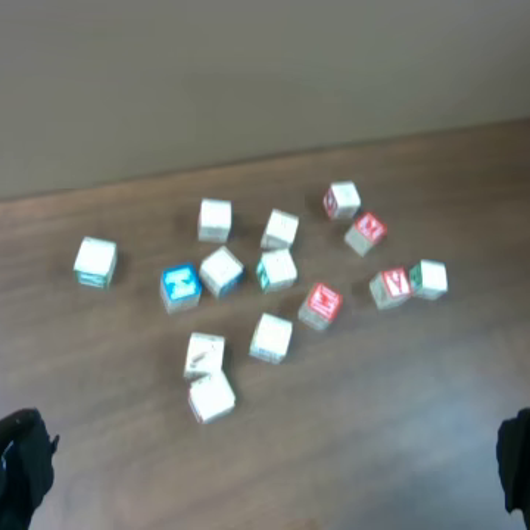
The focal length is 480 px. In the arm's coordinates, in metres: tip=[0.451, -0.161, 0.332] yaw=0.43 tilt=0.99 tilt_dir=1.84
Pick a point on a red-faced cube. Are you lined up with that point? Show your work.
Red-faced cube: pixel (390, 287)
Going straight down, the gripper lands at: (176, 509)
Offset right in the image ≈ 0.198 m
Offset up in the image ≈ 0.214 m
Image right, in the arm's axes = (cos(yaw), sin(yaw)) = (cos(0.43), sin(0.43)) = (0.909, 0.417)
Image up, in the arm's axes = (-sin(yaw), cos(yaw)) = (-0.417, 0.909)
Move = offset right * image right + offset up * image up = 0.198 * (0.909, 0.417) + 0.214 * (-0.417, 0.909) = (0.091, 0.277) m
New position = tip + move = (0.451, -0.161) + (0.091, 0.277) = (0.542, 0.116) m
Length of the move = sqrt(0.091^2 + 0.277^2) = 0.292 m
Lined up (within 0.02 m)? 0.292 >= 0.02, so no
